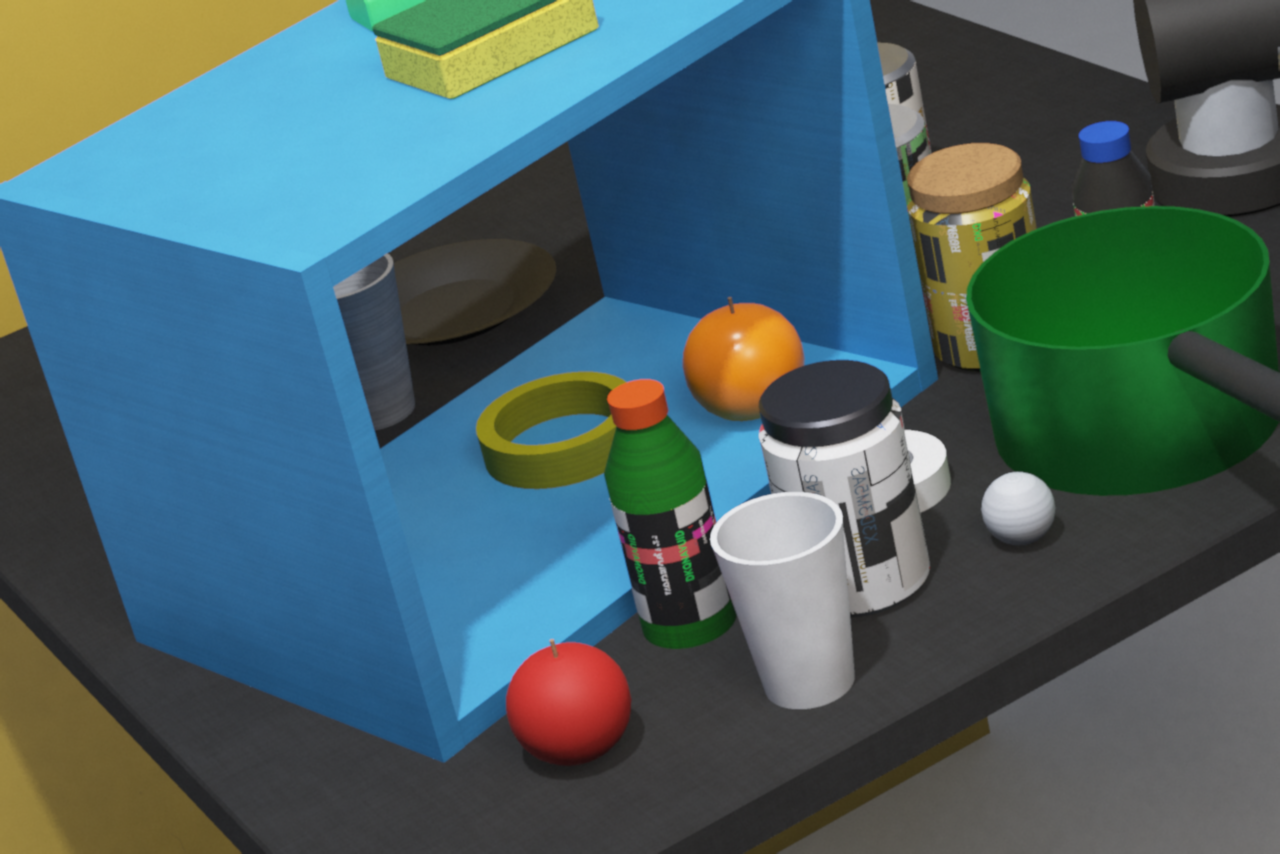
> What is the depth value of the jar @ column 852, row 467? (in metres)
1.55
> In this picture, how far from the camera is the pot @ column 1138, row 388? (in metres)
1.61
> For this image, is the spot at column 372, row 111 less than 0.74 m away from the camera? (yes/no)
No.
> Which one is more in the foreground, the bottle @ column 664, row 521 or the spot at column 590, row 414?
bottle @ column 664, row 521
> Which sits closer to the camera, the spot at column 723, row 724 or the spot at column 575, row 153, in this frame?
spot at column 723, row 724
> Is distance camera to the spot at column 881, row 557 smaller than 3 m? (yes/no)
Yes.
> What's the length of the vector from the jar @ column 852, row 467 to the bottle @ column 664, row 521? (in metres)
0.10
